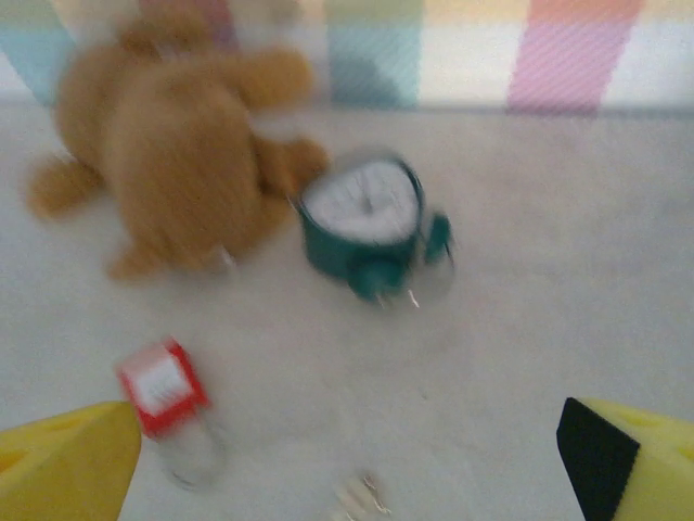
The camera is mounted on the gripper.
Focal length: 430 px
need distance point (171, 181) to point (635, 346)
Use cm. A rough figure will do. Answer in a sentence. From point (171, 181) to point (635, 346) it is 31 cm.
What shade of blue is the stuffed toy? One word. Brown
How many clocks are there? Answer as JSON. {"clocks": 1}
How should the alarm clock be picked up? Grip it gently around its body, keeping pressure off the face and the bells.
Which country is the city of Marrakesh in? Marrakesh is in Morocco.
